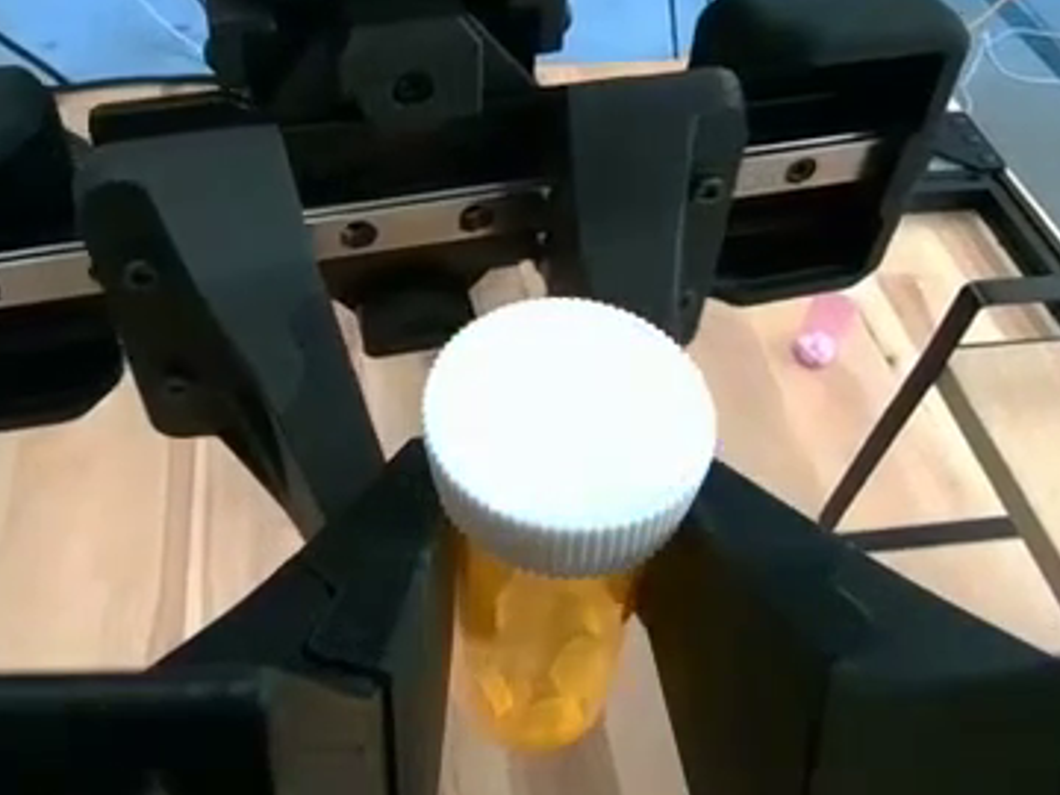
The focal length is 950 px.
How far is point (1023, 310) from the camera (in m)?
0.359
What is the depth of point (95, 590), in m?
0.424
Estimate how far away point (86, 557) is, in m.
0.433
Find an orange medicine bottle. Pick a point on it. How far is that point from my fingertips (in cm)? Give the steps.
Where the fingertips would meet: at (551, 470), depth ≈ 10.9 cm
Orange medicine bottle: at (569, 413), depth ≈ 8.4 cm
Ahead = object depth - fingertip depth = 8.4 - 10.9 = -2.5 cm
Right of the fingertips ≈ -0.1 cm
Down from the fingertips ≈ -0.9 cm
Distance = √(ahead² + right² + down²) = √((-2.5)² + (-0.1)² + (-0.9)²) = 2.7 cm
